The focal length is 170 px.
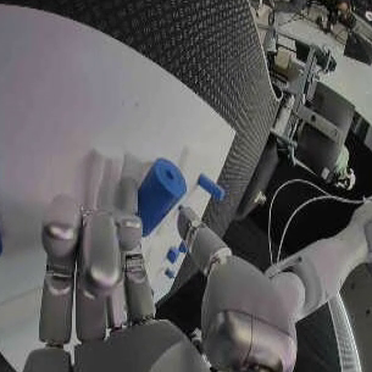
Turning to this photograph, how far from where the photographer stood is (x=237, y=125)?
0.32m

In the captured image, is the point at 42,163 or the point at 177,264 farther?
the point at 177,264

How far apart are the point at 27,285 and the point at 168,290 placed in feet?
1.28

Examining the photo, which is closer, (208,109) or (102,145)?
(102,145)

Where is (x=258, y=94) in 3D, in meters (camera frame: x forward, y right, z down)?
(0.354, 0.169, -0.173)

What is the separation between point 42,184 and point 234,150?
0.36 meters

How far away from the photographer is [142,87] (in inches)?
4.72

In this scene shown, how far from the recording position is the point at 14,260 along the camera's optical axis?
0.07 m

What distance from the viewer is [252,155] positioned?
0.54m

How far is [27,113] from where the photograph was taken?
0.06 metres

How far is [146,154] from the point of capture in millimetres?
152

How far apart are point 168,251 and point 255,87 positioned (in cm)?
32.3

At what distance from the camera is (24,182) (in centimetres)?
6.8

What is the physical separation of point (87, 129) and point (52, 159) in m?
0.03

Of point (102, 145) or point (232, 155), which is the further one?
point (232, 155)

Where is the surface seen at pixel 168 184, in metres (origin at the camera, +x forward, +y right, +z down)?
(0.133, -0.014, -0.001)

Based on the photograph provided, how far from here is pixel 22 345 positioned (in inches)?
3.16

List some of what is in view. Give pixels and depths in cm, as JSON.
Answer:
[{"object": "cylinder", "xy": [161, 191], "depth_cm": 13.1}]
